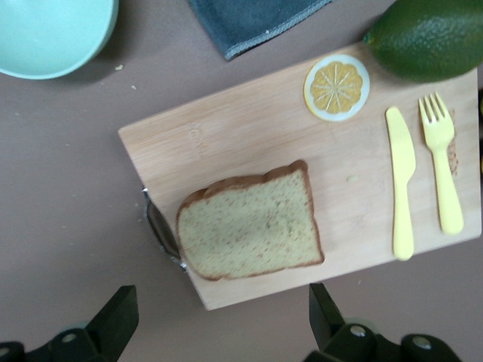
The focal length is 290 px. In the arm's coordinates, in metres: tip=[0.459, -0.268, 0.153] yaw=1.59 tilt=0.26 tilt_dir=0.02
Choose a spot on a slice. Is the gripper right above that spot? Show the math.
Slice: pixel (245, 226)
Where the gripper would land: (230, 194)
Offset right in the image ≈ 0.014 m
Offset up in the image ≈ -0.036 m
Image right, in the arm's axes = (cos(yaw), sin(yaw)) = (cos(1.59), sin(1.59)) = (-0.019, 1.000)
Image up, in the arm's axes = (-sin(yaw), cos(yaw)) = (-1.000, -0.019)
Move = offset right × image right + offset up × image up = 0.014 × (-0.019, 1.000) + (-0.036) × (-1.000, -0.019) = (0.036, 0.015) m
Goal = tip + move = (0.459, -0.268) + (0.036, 0.015) = (0.495, -0.253) m
Distance to move = √(0.036² + 0.015²) = 0.039 m
Lined up (within 0.02 m)? 0.039 ≥ 0.02, so no
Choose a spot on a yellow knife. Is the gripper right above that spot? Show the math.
Yellow knife: pixel (400, 136)
Where the gripper would land: (230, 194)
Offset right in the image ≈ 0.164 m
Offset up in the image ≈ 0.053 m
Image right, in the arm's axes = (cos(yaw), sin(yaw)) = (cos(1.59), sin(1.59)) = (-0.019, 1.000)
Image up, in the arm's axes = (-sin(yaw), cos(yaw)) = (-1.000, -0.019)
Move = offset right × image right + offset up × image up = 0.164 × (-0.019, 1.000) + 0.053 × (-1.000, -0.019) = (-0.056, 0.163) m
Goal = tip + move = (0.459, -0.268) + (-0.056, 0.163) = (0.403, -0.105) m
Distance to move = √((-0.056)² + 0.163²) = 0.172 m
Lined up (within 0.02 m)? 0.172 ≥ 0.02, so no
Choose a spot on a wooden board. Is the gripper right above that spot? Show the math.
Wooden board: pixel (253, 127)
Where the gripper would land: (230, 194)
Offset right in the image ≈ 0.023 m
Offset up in the image ≈ 0.062 m
Image right, in the arm's axes = (cos(yaw), sin(yaw)) = (cos(1.59), sin(1.59)) = (-0.019, 1.000)
Image up, in the arm's axes = (-sin(yaw), cos(yaw)) = (-1.000, -0.019)
Move = offset right × image right + offset up × image up = 0.023 × (-0.019, 1.000) + 0.062 × (-1.000, -0.019) = (-0.062, 0.022) m
Goal = tip + move = (0.459, -0.268) + (-0.062, 0.022) = (0.397, -0.246) m
Distance to move = √((-0.062)² + 0.022²) = 0.066 m
Lined up (within 0.02 m)? 0.066 ≥ 0.02, so no
